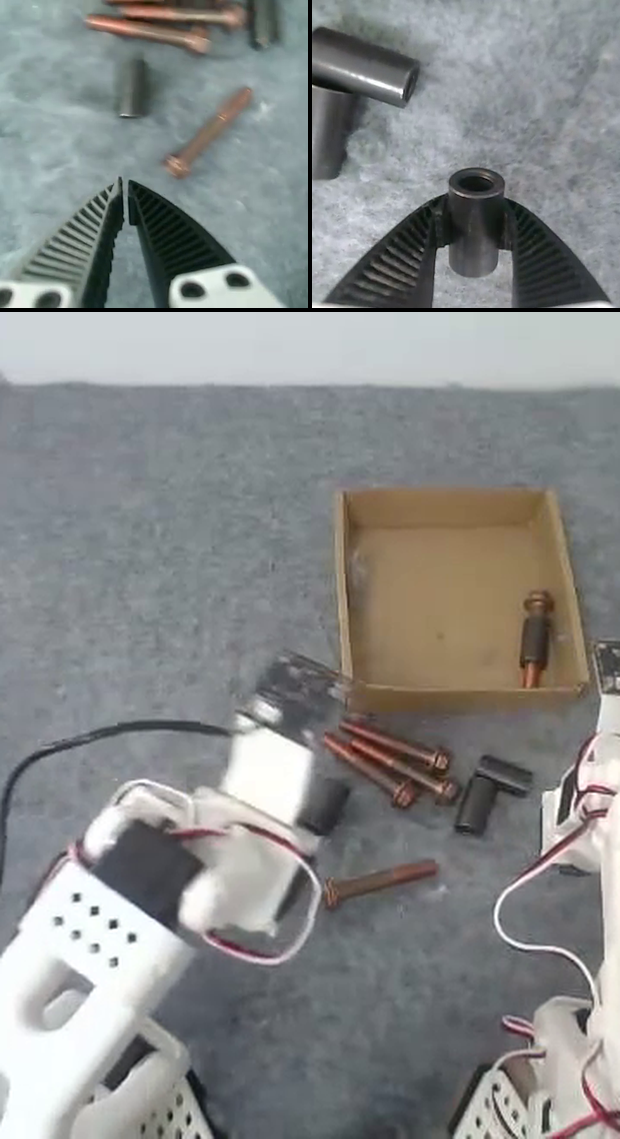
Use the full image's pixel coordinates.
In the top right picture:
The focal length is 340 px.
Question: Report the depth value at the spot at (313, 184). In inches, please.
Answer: 5.8 inches

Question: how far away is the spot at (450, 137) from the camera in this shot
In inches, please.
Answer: 5.3 inches

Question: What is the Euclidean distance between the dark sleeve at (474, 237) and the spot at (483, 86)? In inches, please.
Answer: 2.2 inches

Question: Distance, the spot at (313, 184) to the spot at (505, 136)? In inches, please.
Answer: 3.3 inches

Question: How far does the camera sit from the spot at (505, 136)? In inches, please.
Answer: 5.2 inches

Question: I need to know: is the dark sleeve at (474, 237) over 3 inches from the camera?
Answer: yes

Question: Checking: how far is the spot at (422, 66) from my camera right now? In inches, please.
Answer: 5.0 inches

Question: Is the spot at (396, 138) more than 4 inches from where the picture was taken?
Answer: yes

